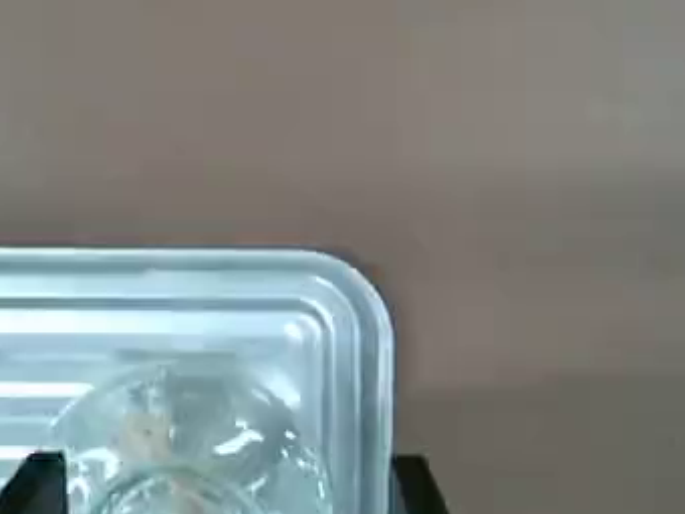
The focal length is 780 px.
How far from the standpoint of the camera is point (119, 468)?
8.82 inches

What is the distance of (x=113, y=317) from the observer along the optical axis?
231mm

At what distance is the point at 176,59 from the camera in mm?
227

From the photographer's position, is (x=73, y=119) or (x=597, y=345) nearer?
(x=73, y=119)

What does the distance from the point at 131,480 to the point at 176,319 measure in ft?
0.188

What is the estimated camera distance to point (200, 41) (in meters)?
0.227

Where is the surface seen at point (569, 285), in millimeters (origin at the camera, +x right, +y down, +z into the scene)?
(69, 8, 247)

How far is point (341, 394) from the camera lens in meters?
0.239

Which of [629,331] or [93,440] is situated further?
[629,331]

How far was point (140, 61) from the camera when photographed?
0.226 meters

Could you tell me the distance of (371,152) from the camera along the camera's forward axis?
0.236m

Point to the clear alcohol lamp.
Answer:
(184, 502)

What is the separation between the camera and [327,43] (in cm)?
23.1

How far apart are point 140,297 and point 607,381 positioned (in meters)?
0.146

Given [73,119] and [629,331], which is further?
[629,331]

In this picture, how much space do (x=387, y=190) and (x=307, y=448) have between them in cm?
8.2

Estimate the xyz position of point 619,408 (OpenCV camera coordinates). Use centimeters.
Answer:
(8.6, 4.7, 25.3)

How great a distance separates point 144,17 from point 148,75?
0.017m

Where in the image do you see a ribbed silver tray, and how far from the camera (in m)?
[337,341], 0.237 m
